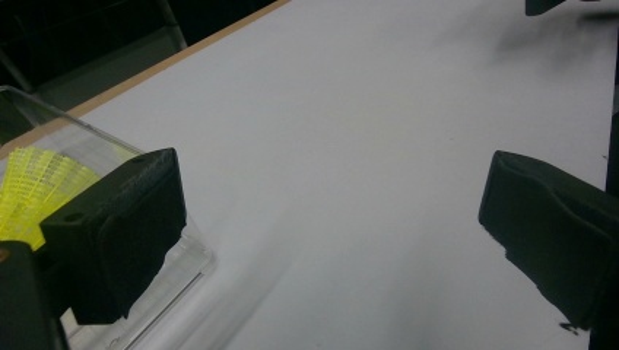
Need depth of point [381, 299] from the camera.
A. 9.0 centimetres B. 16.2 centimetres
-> B.
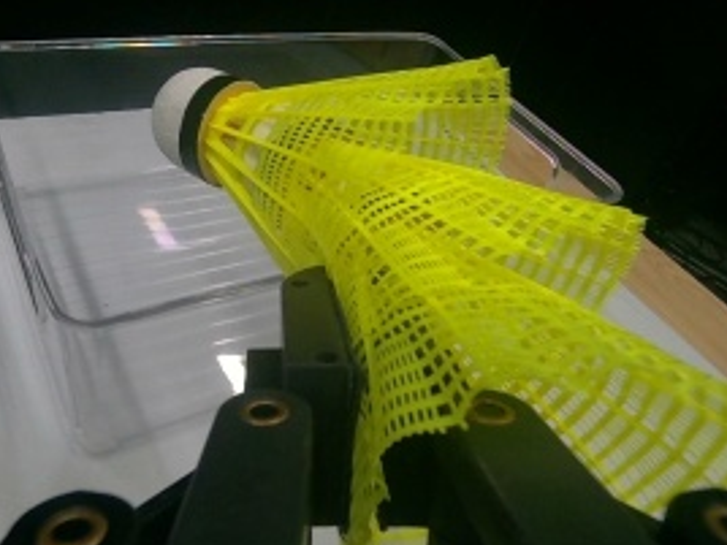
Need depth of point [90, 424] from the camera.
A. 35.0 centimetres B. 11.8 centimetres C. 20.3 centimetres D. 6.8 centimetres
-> C.
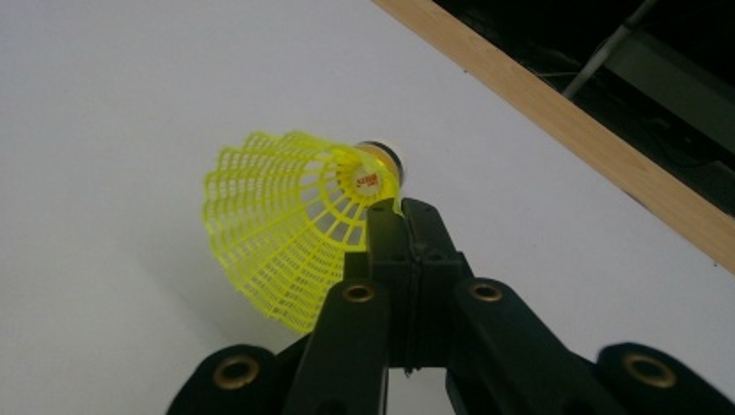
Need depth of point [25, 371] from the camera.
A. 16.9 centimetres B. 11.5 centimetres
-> B.
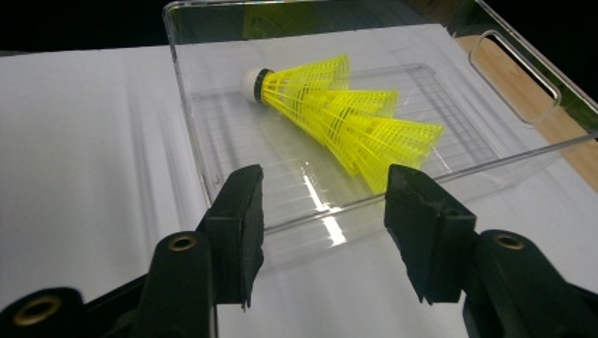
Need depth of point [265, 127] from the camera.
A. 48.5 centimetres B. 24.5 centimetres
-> B.
